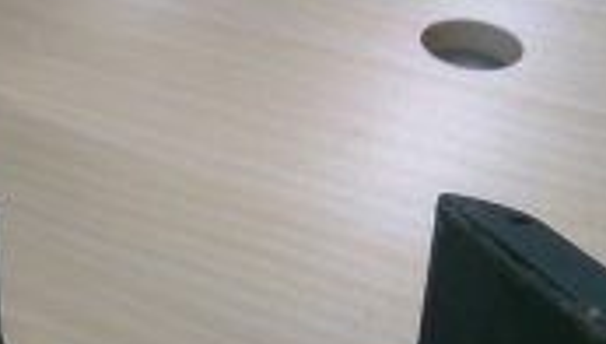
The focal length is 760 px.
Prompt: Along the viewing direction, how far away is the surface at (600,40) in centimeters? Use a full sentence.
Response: In camera coordinates, the surface at (600,40) has a depth of 42.6 centimeters.

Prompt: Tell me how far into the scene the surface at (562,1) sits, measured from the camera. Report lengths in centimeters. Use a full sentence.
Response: The surface at (562,1) has a depth from the camera of 45.4 centimeters.

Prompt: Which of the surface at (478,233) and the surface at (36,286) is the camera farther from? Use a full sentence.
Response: Of the surface at (478,233) and the surface at (36,286), the more remote from the camera is the surface at (36,286).

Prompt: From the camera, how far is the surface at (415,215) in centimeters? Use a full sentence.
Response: The surface at (415,215) is at a depth of 31.2 centimeters.

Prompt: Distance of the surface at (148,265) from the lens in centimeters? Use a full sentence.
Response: In camera coordinates, the surface at (148,265) has a depth of 27.6 centimeters.

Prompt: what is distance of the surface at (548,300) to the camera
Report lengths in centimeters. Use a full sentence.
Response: Relative to the camera, the surface at (548,300) sits at a depth of 8.2 centimeters.

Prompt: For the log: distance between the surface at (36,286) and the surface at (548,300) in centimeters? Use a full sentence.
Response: The surface at (36,286) and the surface at (548,300) sit about 21.7 centimeters from each other.

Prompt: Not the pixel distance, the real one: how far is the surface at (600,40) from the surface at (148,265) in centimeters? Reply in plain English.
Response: Straight-line distance, the surface at (600,40) to the surface at (148,265): 27.2 centimeters.

